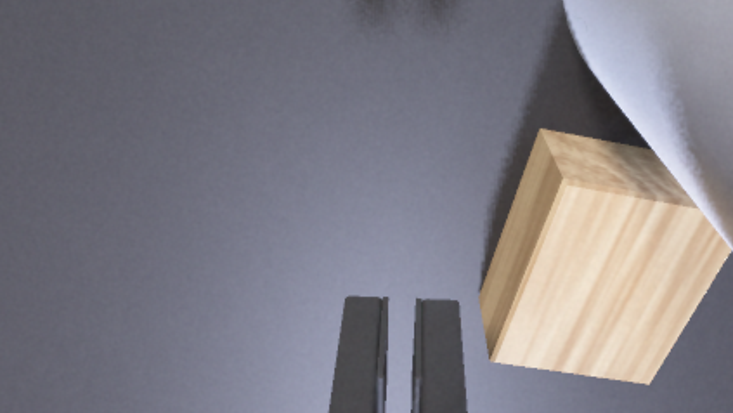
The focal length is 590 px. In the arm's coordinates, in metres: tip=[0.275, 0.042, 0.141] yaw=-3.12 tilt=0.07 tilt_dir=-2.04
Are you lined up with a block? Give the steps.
Block: pixel (596, 262)
Going straight down, the gripper lands at: (399, 205)
Gap right in the image ≈ 0.043 m
Gap up in the image ≈ 0.002 m
Image right, in the arm's axes = (cos(yaw), sin(yaw)) = (cos(-3.12), sin(-3.12)) = (-1.000, -0.022)
Image up, in the arm's axes = (-sin(yaw), cos(yaw)) = (0.022, -1.000)
Move = gap right × image right + gap up × image up = 0.043 × (-1.000, -0.022) + 0.002 × (0.022, -1.000) = (-0.043, -0.003) m
Goal = tip + move = (0.275, 0.042) + (-0.043, -0.003) = (0.232, 0.039) m
Distance to move = √((-0.043)² + (-0.003)²) = 0.043 m
Lined up (within 0.02 m)? 0.043 ≥ 0.02, so no
